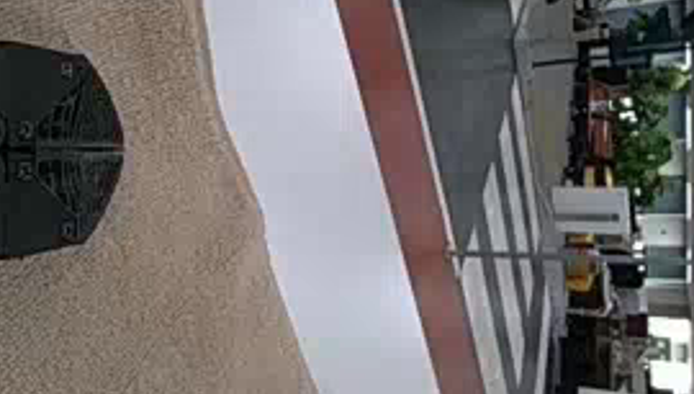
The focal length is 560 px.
Give me the range from the camera to pixel [664, 150]. Measure in metres. Just the number. 10.63
Give me the range from the camera to pixel [499, 19]. Measure in metres. Just the number. 5.73
Give me the range from the camera to pixel [659, 341]. Measure in metres. Just the number. 10.83
Give me the range from the camera to pixel [659, 65]. Measure in metres. Just the number. 12.28
Give me the range from the camera to pixel [273, 42]. Measure in metres. Just the number. 0.34
Give me the range from the camera to pixel [376, 55]. Measure in metres. Just the number. 2.63
How far from the camera would you say pixel [433, 160] is? Measure in metres. Just the number. 3.42
